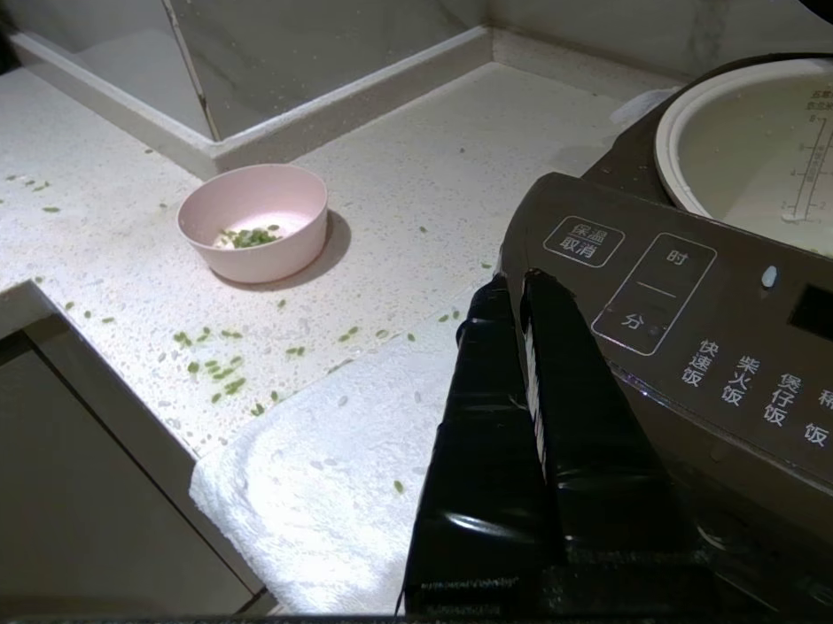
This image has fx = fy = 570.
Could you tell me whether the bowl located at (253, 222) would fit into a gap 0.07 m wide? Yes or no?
no
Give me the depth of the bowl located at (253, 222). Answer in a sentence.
From where the picture was taken, the bowl located at (253, 222) is about 0.507 m away.
